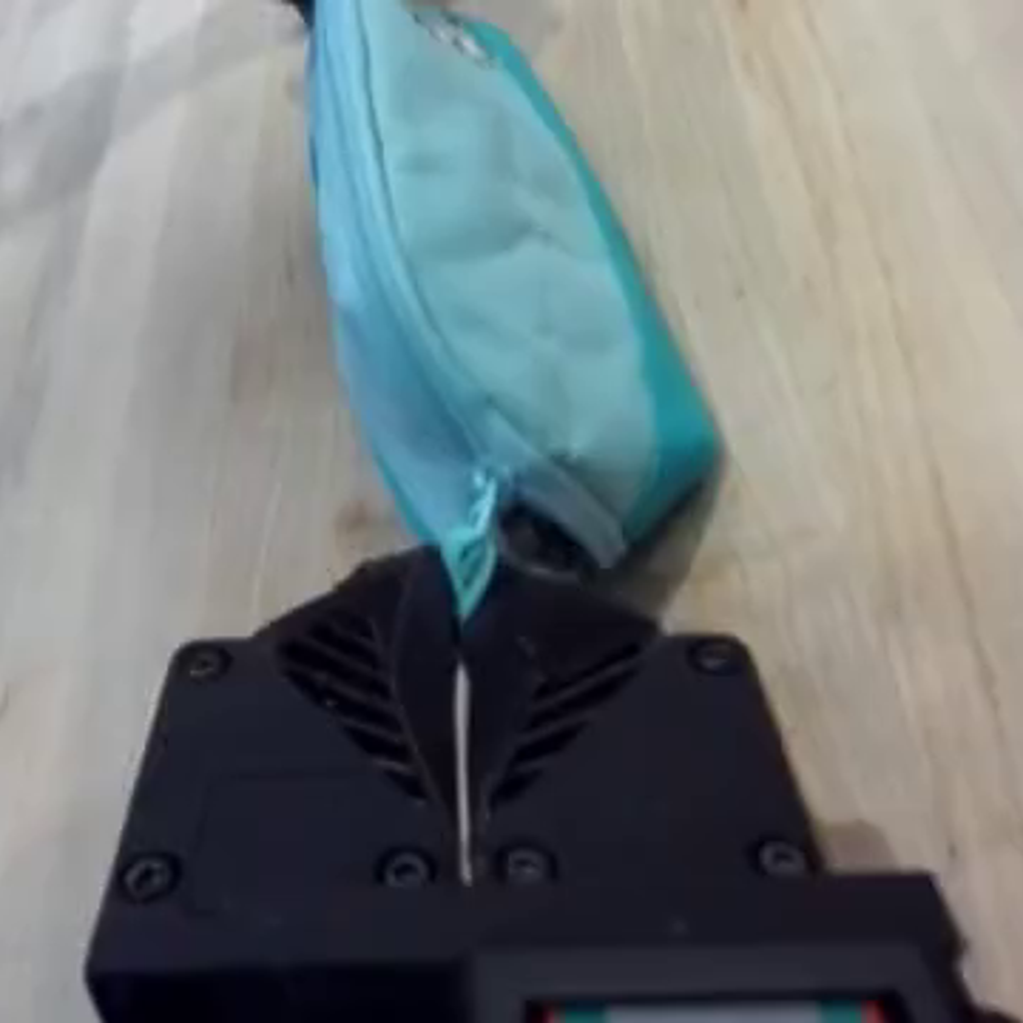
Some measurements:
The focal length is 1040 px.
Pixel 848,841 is 0 inches above the table.
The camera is 9 inches above the table.
